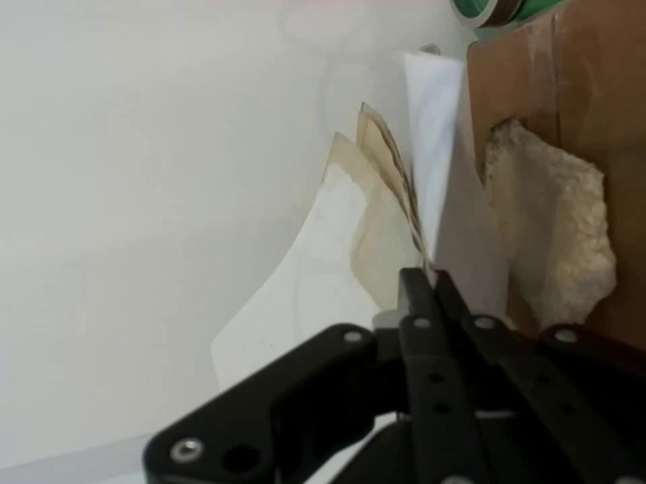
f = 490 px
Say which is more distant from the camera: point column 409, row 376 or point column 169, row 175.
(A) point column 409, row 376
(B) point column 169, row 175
B
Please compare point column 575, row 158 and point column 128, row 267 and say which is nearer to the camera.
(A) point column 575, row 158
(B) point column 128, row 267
A
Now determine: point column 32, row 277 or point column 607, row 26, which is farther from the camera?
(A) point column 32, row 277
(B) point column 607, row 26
A
